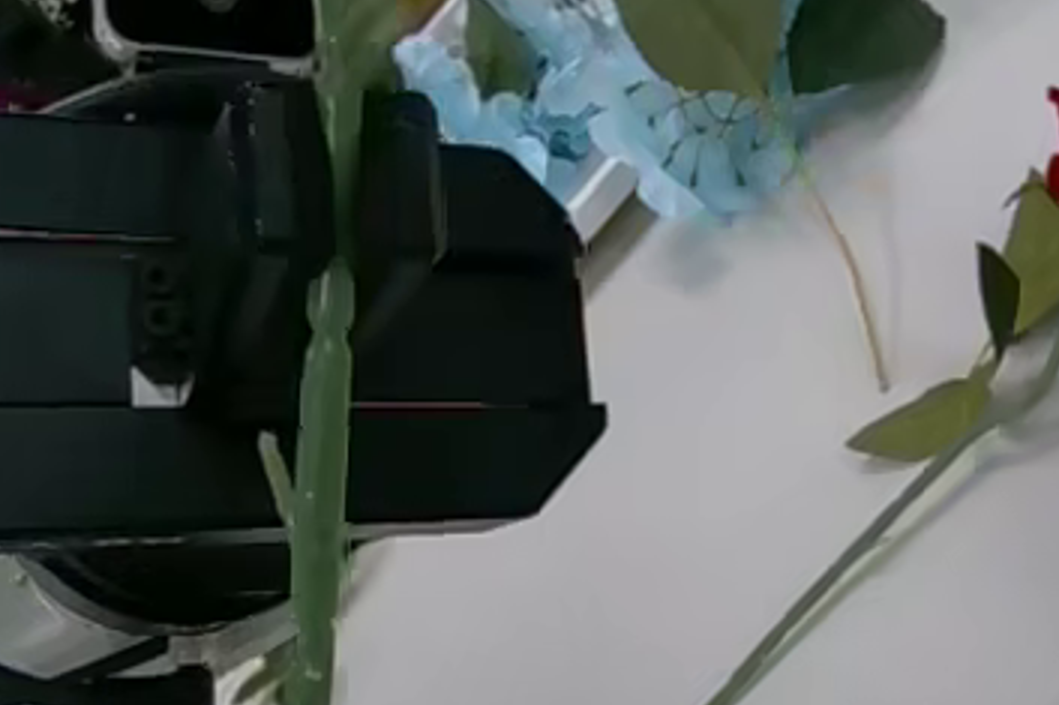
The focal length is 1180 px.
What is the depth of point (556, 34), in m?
0.81
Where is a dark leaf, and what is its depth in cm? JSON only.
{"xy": [850, 22], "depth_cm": 62.7}
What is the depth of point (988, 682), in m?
0.39
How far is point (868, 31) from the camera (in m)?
0.63
